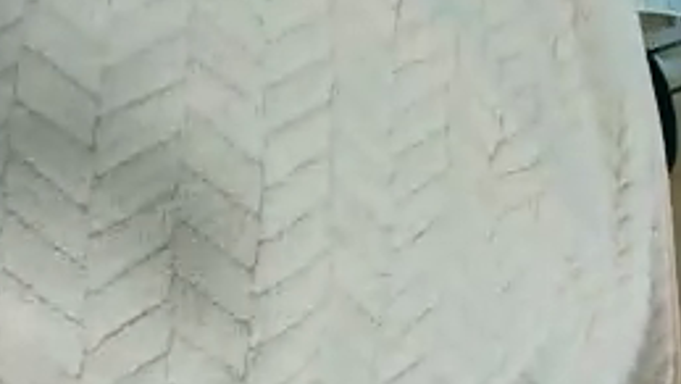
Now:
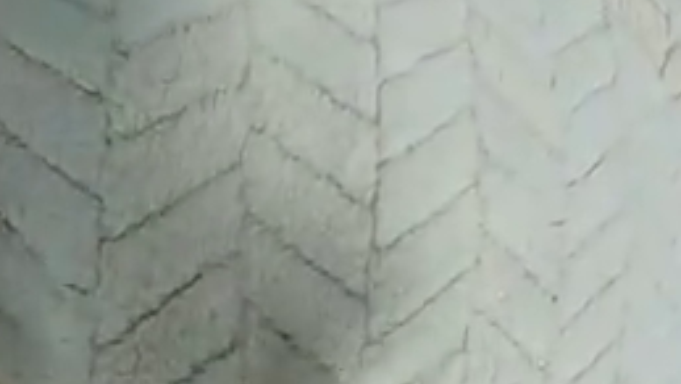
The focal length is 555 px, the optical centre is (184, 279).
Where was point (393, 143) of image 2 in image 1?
[270, 235]
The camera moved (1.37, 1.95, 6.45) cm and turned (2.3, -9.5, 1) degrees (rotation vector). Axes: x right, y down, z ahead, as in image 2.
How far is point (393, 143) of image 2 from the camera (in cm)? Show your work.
Same point in image 1: (270, 235)
Lens distortion: too large to triangulate
Depth by eye ≈ 10.3 cm
